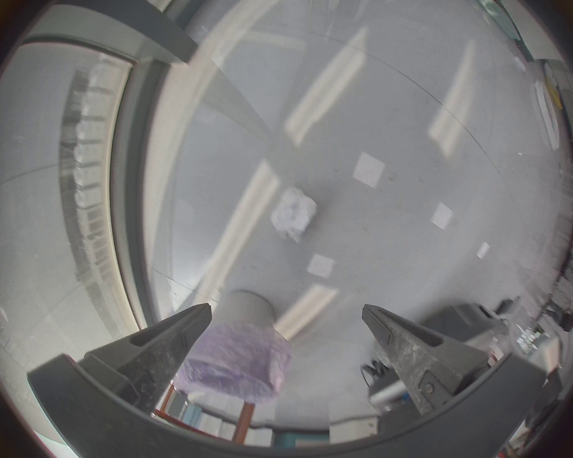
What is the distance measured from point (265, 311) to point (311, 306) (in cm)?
14.5

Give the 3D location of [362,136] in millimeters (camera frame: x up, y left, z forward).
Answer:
(203, -166, 301)

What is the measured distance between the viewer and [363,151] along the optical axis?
313 mm

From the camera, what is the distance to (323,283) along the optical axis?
0.438m

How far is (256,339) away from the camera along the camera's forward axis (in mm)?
279

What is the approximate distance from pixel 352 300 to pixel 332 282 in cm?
10.1

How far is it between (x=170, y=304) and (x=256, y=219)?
1.784 feet

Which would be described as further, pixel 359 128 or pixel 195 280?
pixel 195 280

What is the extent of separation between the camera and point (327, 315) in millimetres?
478

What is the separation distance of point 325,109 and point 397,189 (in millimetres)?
247

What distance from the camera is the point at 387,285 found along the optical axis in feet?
1.378

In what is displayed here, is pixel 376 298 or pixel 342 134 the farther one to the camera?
pixel 376 298

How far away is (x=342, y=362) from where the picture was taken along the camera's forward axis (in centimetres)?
57.4

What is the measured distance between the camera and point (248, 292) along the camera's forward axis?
0.471 meters

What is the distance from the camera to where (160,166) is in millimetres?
362

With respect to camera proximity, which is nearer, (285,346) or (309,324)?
(285,346)

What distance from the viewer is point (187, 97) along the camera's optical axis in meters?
0.289

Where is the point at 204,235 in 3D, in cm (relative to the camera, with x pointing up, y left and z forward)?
(-1.8, 23.3, 42.7)

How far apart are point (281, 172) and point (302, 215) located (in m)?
0.126

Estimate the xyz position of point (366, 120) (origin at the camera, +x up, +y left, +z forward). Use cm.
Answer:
(23.6, -17.5, 28.7)

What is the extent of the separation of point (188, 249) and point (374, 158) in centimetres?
56.1
